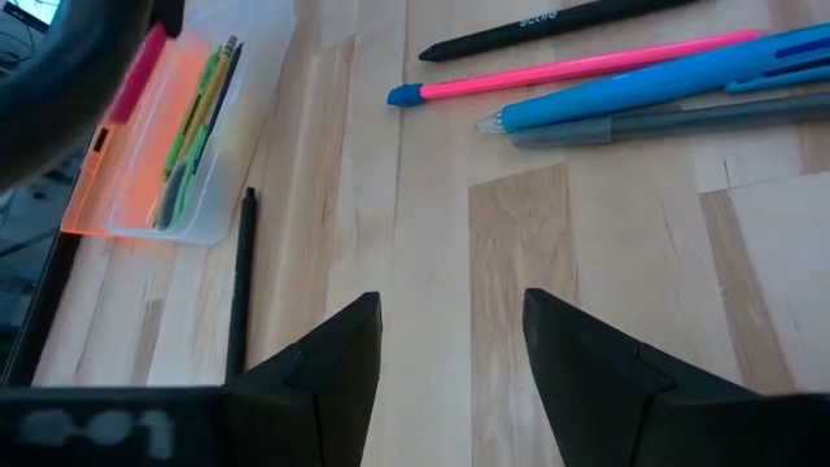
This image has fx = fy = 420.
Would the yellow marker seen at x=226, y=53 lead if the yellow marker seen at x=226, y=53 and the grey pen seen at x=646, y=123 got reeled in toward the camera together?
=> No.
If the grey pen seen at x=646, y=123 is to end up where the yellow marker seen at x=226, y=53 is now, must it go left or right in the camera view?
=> Left.
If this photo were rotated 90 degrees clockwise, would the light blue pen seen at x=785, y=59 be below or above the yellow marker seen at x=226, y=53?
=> Below.
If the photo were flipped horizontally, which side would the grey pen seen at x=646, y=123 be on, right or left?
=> Left.
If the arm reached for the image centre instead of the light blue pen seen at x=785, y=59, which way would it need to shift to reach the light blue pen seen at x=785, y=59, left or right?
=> Right.
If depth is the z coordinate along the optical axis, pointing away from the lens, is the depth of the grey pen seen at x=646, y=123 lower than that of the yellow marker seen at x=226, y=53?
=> Yes.
